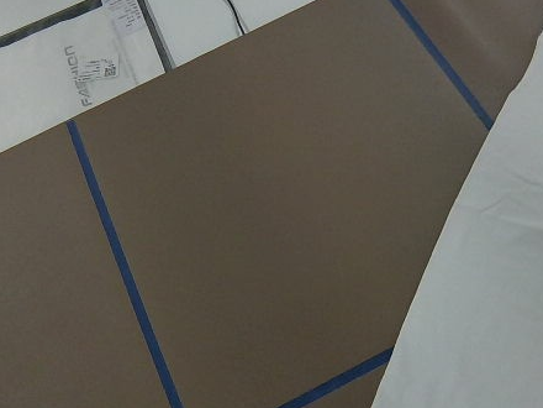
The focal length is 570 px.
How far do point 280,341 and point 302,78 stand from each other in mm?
294

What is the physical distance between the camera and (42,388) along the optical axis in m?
0.554

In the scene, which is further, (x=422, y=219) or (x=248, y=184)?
(x=248, y=184)

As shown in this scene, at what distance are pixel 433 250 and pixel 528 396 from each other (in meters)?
0.151

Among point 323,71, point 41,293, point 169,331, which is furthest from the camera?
point 323,71

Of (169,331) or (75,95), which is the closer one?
(169,331)

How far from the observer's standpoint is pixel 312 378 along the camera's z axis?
1.695ft

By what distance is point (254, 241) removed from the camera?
1.897 feet

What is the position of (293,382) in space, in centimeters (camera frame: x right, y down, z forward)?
(2.0, 16.2, 51.8)

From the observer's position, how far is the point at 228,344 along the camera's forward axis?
1.777ft

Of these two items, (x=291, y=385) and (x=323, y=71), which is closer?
(x=291, y=385)

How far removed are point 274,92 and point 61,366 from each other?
1.184ft

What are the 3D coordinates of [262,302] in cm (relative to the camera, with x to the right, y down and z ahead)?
(-0.9, 9.5, 55.3)

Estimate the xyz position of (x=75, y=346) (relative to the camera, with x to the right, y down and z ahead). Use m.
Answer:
(-0.191, 0.139, 0.565)

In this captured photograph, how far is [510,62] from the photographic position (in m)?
0.612

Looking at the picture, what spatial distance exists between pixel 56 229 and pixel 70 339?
12.2 centimetres

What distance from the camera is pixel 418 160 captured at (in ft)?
1.919

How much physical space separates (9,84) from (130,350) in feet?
1.607

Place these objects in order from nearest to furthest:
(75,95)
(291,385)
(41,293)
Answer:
(291,385) < (41,293) < (75,95)

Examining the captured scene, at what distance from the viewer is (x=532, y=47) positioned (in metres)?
0.615

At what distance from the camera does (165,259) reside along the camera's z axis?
587mm

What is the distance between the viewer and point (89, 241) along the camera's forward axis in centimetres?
60.9

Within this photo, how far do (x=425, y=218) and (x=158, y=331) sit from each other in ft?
0.926
